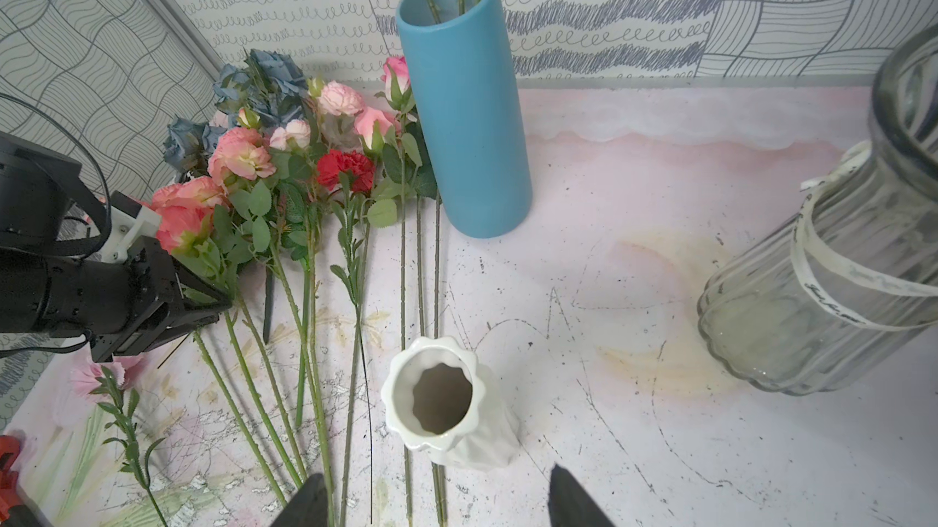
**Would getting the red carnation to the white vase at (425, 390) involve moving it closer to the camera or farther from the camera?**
closer

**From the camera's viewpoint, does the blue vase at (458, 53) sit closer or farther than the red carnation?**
closer

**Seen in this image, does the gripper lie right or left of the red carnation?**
right

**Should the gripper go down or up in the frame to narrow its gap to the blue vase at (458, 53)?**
up

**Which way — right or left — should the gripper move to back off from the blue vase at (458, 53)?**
left

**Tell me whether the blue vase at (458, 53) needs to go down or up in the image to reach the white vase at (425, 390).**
down

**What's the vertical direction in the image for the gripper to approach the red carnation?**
up

